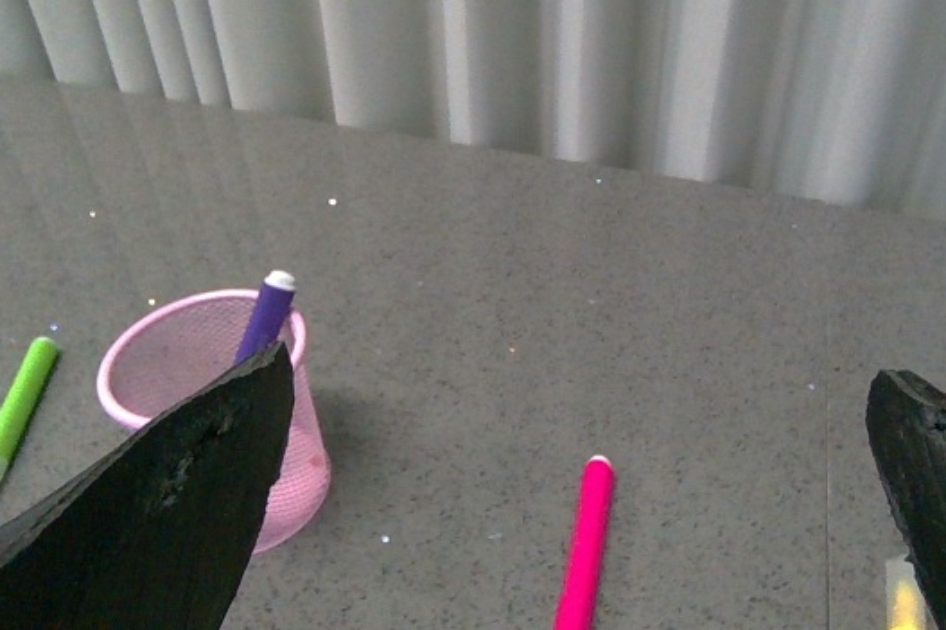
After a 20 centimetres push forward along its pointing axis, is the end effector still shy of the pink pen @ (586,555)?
no

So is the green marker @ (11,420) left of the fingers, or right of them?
left

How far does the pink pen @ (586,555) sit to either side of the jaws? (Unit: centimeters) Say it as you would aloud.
right: two centimetres

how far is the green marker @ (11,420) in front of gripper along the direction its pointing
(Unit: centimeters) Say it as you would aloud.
twenty-two centimetres

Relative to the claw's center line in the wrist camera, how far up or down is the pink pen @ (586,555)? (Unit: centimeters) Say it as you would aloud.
down: twenty-three centimetres

